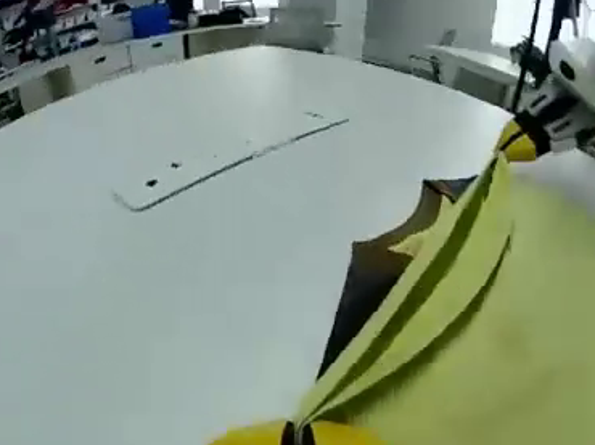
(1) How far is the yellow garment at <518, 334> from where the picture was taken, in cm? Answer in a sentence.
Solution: The photo places the yellow garment at <518, 334> at a depth of 15.7 cm.
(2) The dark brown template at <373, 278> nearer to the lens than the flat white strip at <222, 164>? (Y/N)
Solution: Y.
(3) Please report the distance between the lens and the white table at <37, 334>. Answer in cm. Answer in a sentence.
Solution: The white table at <37, 334> lies at roughly 14.6 cm from the camera.
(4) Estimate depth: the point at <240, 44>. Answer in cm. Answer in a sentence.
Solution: In camera coordinates, the point at <240, 44> has a depth of 245.4 cm.
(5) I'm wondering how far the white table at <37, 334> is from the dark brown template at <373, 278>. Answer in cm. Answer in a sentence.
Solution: The real-world distance between the dark brown template at <373, 278> and the white table at <37, 334> is approximately 20.3 cm.
